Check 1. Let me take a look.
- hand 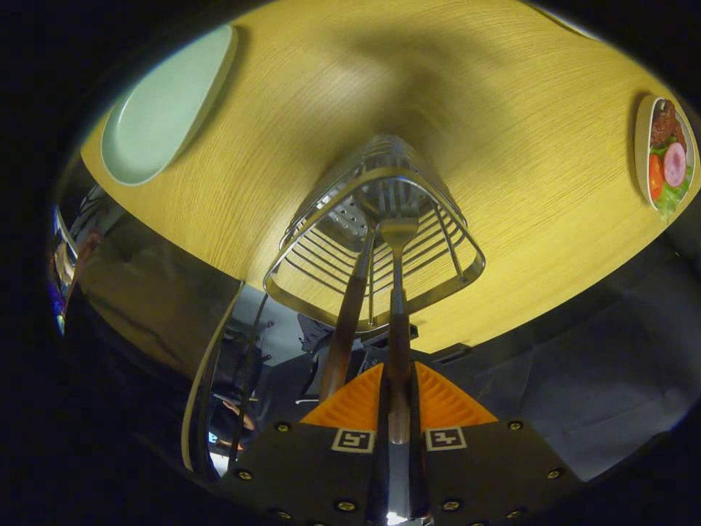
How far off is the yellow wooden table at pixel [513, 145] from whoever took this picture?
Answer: The z-distance from the camera to the yellow wooden table at pixel [513, 145] is 13.8 cm.
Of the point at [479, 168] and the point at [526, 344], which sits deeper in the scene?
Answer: Of the point at [479, 168] and the point at [526, 344], the one sitting further away is the point at [526, 344].
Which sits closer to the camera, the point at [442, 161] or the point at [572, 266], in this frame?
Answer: Between the point at [442, 161] and the point at [572, 266], the one that comes first in depth is the point at [442, 161].
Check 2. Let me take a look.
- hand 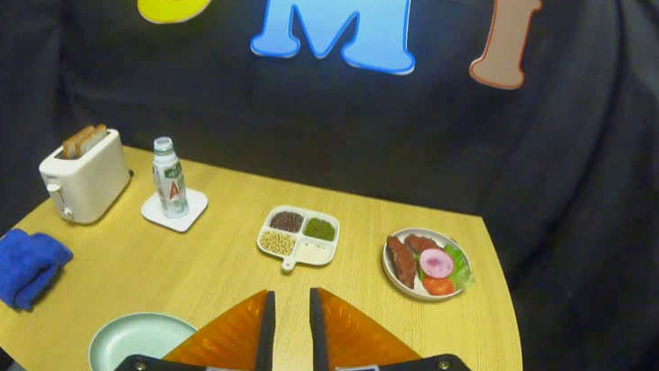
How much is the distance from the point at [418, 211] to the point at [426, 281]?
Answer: The distance from the point at [418, 211] to the point at [426, 281] is 24.5 cm.
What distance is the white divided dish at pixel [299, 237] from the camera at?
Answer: The camera is separated from the white divided dish at pixel [299, 237] by 56.4 cm.
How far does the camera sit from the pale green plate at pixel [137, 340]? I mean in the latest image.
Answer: Relative to the camera, the pale green plate at pixel [137, 340] sits at a depth of 30.4 cm.
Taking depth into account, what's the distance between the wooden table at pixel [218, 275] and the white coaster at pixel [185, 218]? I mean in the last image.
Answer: distance from the wooden table at pixel [218, 275] to the white coaster at pixel [185, 218] is roughly 17.5 cm
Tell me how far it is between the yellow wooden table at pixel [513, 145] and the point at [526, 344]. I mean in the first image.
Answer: Measured in 3D, the distance from the yellow wooden table at pixel [513, 145] to the point at [526, 344] is 62.9 cm.
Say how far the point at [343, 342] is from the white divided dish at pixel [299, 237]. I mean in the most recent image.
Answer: In the real scene, the point at [343, 342] and the white divided dish at pixel [299, 237] are separated by 47.9 cm, point to point.
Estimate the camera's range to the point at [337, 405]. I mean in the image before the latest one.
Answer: The distance from the camera to the point at [337, 405] is 8.9 cm.
